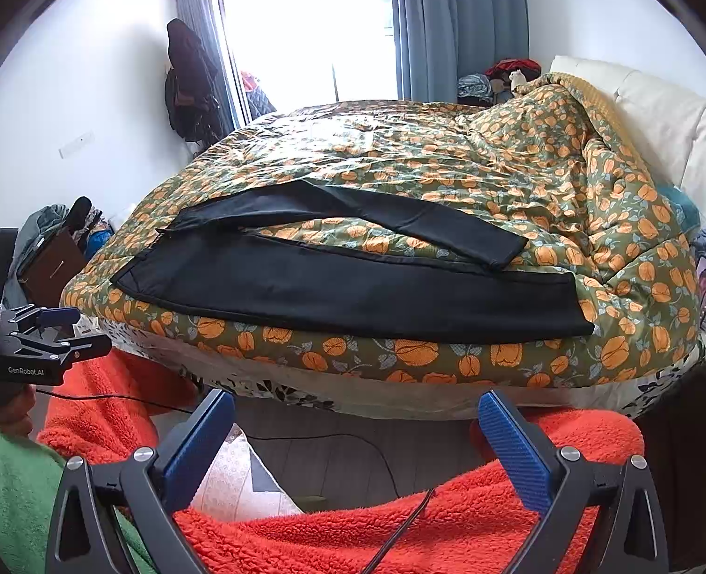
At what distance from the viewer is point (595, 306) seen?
0.334 m

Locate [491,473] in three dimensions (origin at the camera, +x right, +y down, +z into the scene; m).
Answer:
(0.133, 0.175, 0.209)

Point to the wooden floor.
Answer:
[327,458]

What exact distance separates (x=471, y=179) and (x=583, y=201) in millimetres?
334

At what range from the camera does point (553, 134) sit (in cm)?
74.6

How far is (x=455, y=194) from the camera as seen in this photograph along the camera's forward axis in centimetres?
64.2

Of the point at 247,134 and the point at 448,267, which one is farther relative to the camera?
the point at 247,134

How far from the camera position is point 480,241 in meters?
0.476

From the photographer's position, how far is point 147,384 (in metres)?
0.469

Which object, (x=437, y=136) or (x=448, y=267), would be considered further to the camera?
(x=437, y=136)

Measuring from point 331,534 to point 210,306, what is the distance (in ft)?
1.239

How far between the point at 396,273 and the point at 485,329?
6.33 inches

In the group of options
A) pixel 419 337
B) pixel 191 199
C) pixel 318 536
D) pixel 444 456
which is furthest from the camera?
pixel 191 199

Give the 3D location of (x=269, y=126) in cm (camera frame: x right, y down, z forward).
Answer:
(-49.8, -97.2, 148.7)

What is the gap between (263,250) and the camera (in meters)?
0.526

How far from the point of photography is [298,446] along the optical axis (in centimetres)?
70.6

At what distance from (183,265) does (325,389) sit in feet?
1.245

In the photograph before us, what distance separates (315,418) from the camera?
0.761 meters
